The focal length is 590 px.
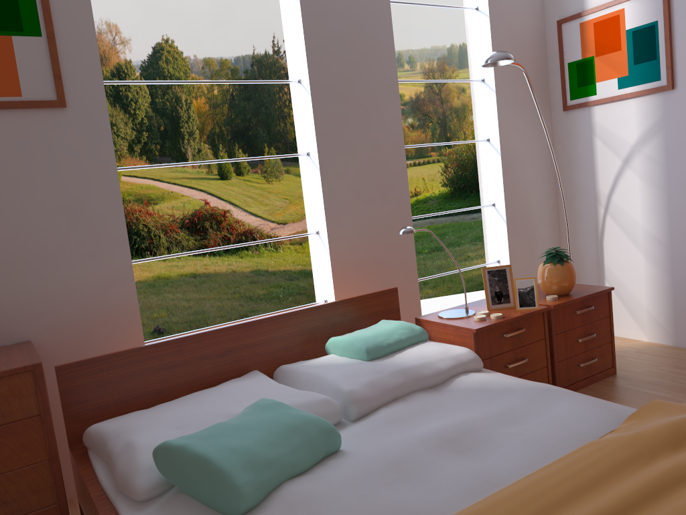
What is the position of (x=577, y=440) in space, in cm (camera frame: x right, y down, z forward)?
(61, 48, 155)

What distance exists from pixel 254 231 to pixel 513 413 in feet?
10.8

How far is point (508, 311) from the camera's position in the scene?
2561 mm

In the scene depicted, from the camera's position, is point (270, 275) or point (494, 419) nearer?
point (494, 419)

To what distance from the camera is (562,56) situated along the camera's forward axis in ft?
11.3

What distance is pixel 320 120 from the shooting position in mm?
2742

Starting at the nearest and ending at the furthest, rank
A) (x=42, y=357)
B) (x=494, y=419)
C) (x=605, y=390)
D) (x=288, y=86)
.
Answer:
(x=494, y=419)
(x=42, y=357)
(x=605, y=390)
(x=288, y=86)

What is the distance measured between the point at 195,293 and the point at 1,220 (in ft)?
8.37

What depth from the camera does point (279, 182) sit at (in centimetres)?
485

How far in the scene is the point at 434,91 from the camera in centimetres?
517

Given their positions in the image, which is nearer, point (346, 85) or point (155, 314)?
point (346, 85)

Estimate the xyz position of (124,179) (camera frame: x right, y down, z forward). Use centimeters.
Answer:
(-158, -56, 429)

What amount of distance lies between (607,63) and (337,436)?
2.64m

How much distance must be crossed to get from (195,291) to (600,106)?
308cm

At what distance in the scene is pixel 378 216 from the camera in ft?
9.63

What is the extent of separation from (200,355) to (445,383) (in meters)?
0.91

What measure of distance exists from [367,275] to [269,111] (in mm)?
2362

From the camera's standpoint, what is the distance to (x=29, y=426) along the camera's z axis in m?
1.79

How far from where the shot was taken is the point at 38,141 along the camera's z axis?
2.13 metres

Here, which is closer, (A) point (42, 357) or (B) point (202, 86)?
(A) point (42, 357)

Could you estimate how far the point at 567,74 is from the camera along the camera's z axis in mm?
3443

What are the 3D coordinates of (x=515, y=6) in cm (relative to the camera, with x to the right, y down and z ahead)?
(98, -143, 339)

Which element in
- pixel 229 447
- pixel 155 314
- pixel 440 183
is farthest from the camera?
pixel 440 183
